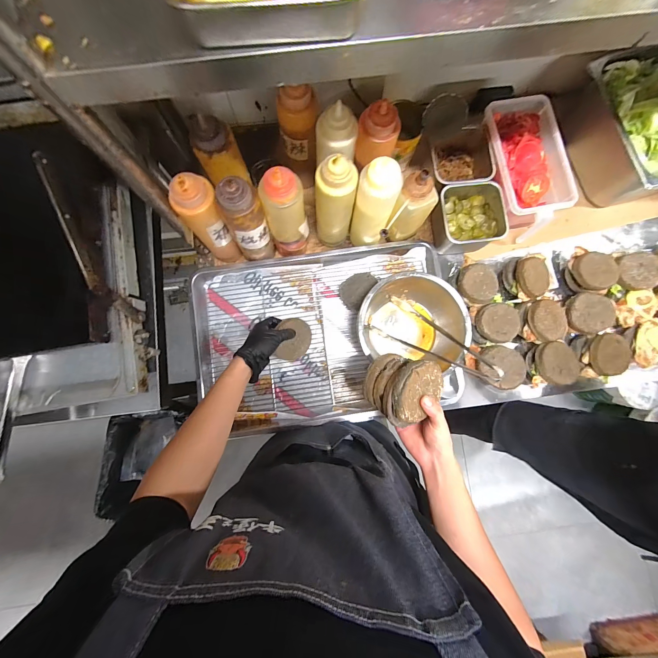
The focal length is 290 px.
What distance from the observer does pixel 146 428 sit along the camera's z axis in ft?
3.467

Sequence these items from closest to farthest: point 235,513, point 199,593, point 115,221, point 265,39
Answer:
point 199,593 → point 235,513 → point 265,39 → point 115,221

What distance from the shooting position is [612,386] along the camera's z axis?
1201mm

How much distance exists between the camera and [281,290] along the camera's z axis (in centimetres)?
71.3

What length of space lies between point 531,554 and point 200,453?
1.703 m

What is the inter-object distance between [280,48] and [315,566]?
20.83 inches

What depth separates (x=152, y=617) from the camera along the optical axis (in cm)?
17.8

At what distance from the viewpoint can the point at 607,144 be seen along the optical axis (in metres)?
0.689

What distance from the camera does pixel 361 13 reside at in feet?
1.093

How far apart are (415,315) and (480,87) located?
1.930ft

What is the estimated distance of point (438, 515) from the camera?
0.423m

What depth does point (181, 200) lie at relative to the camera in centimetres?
48.7

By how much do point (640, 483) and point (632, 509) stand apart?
0.068 m

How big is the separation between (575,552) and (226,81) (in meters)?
2.183

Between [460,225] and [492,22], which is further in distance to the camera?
[460,225]

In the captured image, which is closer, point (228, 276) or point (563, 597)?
point (228, 276)

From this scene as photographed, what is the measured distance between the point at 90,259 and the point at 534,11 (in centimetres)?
69.4

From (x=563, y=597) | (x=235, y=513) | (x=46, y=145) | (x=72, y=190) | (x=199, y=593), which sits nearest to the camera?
(x=199, y=593)

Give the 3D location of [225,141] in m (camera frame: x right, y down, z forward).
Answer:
(-0.184, -0.333, 0.516)

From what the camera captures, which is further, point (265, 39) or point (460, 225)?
point (460, 225)

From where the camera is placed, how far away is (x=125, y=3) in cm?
41.7

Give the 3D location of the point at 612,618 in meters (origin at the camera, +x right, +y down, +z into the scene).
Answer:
(1.227, 1.254, 1.255)

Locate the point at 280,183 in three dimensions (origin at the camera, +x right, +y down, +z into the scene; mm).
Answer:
(-81, -244, 488)
